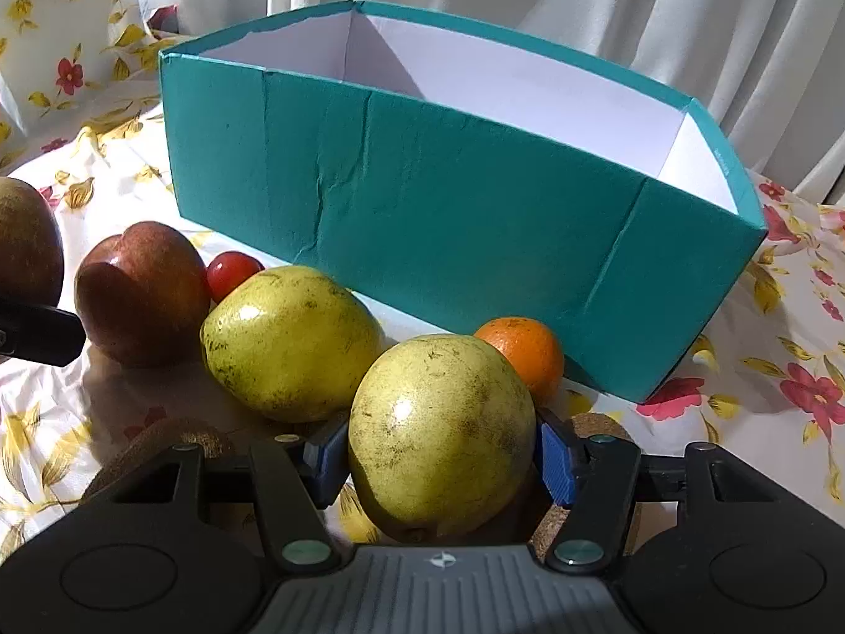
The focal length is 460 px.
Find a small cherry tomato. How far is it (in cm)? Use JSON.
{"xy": [232, 268], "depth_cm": 17.1}
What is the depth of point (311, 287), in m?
0.152
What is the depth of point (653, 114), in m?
0.297
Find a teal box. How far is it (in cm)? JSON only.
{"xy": [469, 173], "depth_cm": 16.3}
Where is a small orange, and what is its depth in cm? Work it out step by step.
Pixel: (524, 340)
Opposite edges: (499, 318), (559, 385)
Size in the image = sqrt((559 - 499)^2 + (385 - 318)^2) = 90 px
Actual size ≈ 3.6 cm
Depth = focal length * actual size / size in the image = 460 * 3.6 / 90 = 18.4 cm
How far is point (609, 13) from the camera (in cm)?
42.3
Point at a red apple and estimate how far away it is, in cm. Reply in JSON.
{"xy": [142, 293], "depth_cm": 14.6}
